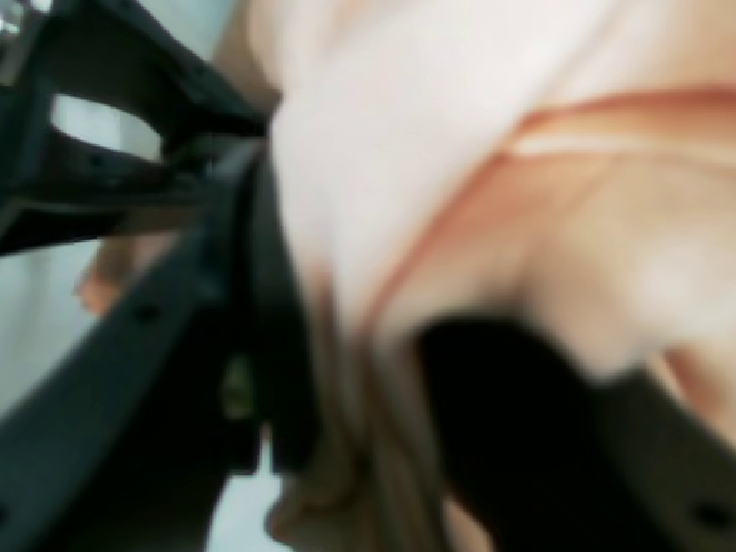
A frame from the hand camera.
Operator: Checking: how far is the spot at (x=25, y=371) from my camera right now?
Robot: About 289 mm.
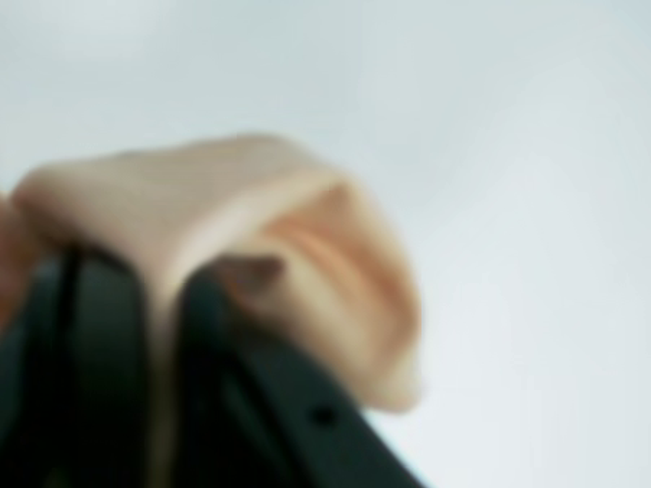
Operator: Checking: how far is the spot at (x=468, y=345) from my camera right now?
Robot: About 390 mm.
